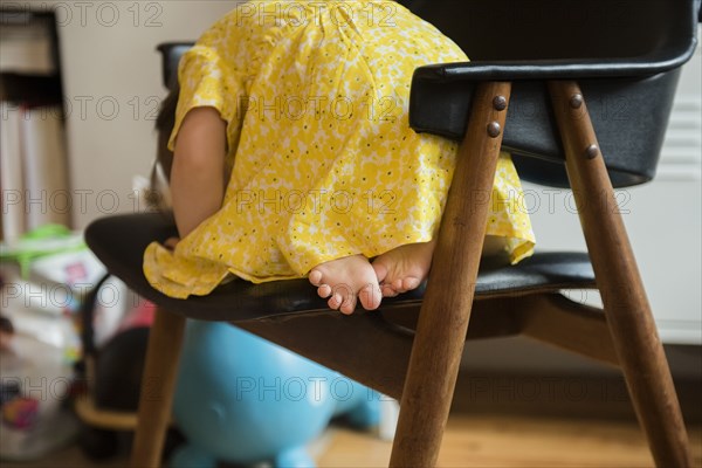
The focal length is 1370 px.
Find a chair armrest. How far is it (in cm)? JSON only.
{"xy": [551, 69], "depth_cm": 102.9}
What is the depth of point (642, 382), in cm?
112.9
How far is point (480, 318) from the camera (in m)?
1.246
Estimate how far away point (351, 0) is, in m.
1.180
